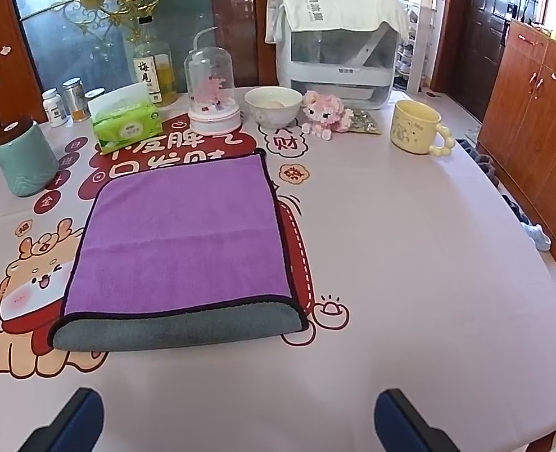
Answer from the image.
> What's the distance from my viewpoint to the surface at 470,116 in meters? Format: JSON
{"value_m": 2.862}
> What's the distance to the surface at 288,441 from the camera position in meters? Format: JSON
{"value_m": 0.279}
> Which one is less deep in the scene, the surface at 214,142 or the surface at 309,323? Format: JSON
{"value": "surface at 309,323"}
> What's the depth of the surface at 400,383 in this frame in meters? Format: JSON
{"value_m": 0.325}
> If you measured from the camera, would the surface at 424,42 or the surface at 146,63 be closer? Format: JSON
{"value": "surface at 146,63"}
